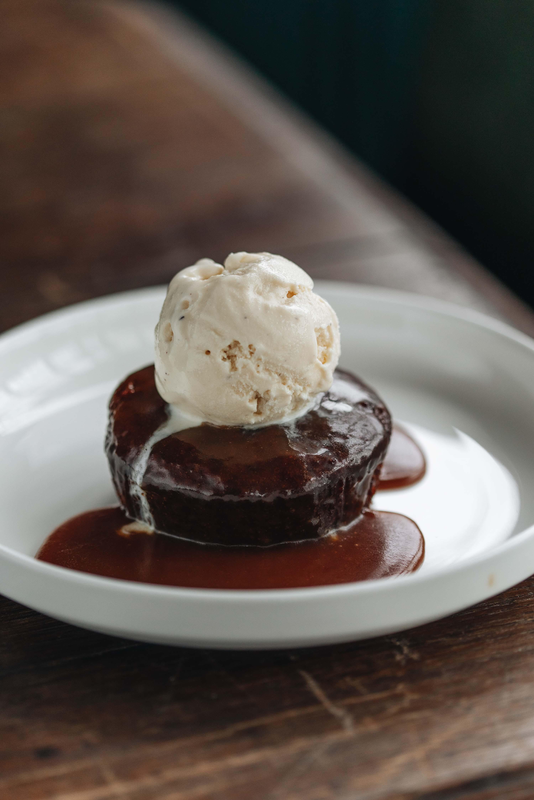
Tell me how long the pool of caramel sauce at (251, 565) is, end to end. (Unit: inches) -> 4.2
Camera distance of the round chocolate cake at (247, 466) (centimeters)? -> 33.8
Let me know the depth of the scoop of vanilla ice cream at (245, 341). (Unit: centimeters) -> 34.4
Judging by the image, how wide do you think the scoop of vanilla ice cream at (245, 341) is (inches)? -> 2.1
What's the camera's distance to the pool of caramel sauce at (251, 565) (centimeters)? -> 33.2
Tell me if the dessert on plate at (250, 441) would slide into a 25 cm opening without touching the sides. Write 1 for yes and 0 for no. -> 1
